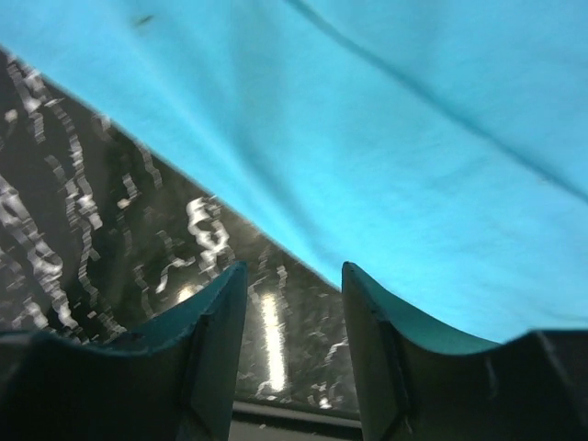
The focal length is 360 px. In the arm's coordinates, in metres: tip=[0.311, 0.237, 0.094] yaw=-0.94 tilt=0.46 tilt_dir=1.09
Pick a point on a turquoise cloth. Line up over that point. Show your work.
Turquoise cloth: pixel (402, 138)
Going straight down, the gripper lands at: (323, 198)
Error right in the image ≈ 0.042 m
Error up in the image ≈ 0.039 m
Image right, in the arm's axes = (cos(yaw), sin(yaw)) = (cos(-0.94), sin(-0.94)) = (0.590, -0.808)
Image up, in the arm's axes = (-sin(yaw), cos(yaw)) = (0.808, 0.590)
Move = error right × image right + error up × image up = 0.042 × (0.590, -0.808) + 0.039 × (0.808, 0.590) = (0.056, -0.011) m
Goal = tip + move = (0.311, 0.237) + (0.056, -0.011) = (0.367, 0.226) m
Distance to move = √(0.056² + (-0.011)²) = 0.057 m
Lined up already (within 0.02 m)? 0.057 ≥ 0.02, so no
